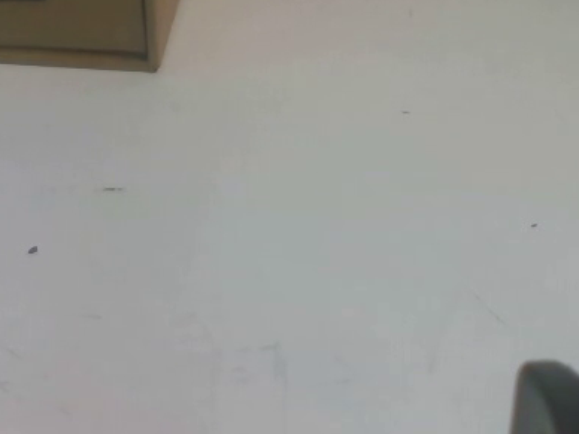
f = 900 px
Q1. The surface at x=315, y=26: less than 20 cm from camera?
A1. no

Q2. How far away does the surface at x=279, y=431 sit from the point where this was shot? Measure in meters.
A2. approximately 0.28 m

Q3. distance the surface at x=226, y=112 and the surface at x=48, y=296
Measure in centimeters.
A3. approximately 14 cm

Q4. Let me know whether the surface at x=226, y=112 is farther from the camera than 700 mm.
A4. no

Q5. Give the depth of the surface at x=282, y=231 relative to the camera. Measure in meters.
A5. approximately 0.35 m

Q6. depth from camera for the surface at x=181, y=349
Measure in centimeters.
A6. approximately 30 cm

